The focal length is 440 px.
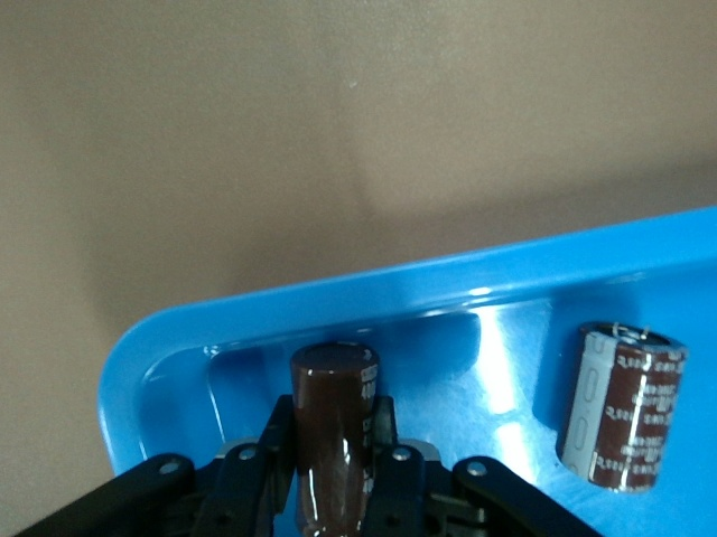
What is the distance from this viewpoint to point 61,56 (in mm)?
150

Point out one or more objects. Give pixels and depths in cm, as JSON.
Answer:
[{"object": "brown capacitor", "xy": [334, 448], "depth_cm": 13.0}]

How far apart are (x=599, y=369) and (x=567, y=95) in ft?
0.290

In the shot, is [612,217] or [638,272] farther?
[612,217]

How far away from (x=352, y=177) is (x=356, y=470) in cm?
9.5

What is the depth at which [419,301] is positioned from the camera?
120mm

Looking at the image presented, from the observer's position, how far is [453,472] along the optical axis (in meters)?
0.114

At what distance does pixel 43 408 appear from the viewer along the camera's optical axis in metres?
0.174

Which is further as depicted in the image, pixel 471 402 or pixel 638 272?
pixel 471 402

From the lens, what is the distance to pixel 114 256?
161mm

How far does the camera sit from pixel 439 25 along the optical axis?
0.140 m

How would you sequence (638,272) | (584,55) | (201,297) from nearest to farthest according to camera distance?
(638,272) → (584,55) → (201,297)

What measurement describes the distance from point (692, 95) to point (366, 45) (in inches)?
4.19

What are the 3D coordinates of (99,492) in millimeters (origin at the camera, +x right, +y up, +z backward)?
(-61, -51, -100)

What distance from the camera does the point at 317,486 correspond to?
0.133 meters

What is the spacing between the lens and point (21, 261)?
16.4 centimetres

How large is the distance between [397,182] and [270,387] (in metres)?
0.088

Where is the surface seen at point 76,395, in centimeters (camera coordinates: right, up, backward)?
(-11.4, -4.9, -17.2)
